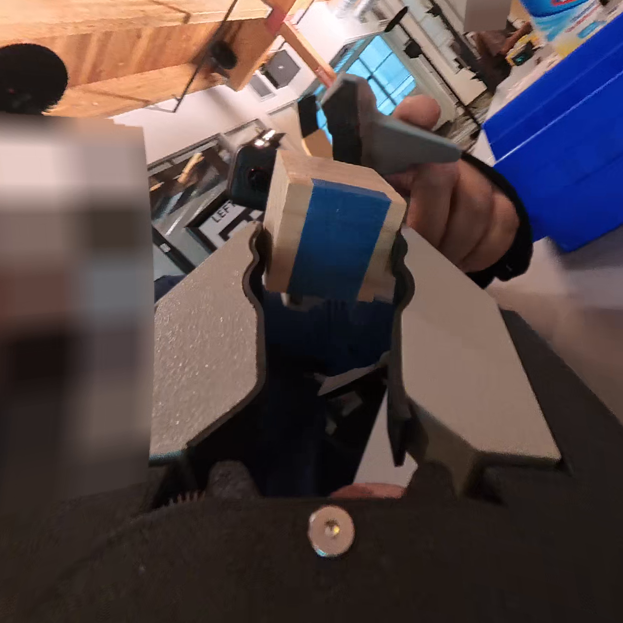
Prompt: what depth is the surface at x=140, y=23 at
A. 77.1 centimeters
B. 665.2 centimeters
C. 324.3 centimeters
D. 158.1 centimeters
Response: C

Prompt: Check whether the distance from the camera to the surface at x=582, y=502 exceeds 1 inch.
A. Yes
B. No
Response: A

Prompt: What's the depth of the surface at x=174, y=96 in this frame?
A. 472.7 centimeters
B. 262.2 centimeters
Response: A

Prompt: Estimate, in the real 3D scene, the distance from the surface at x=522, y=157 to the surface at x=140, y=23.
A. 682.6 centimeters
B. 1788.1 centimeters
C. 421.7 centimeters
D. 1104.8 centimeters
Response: C

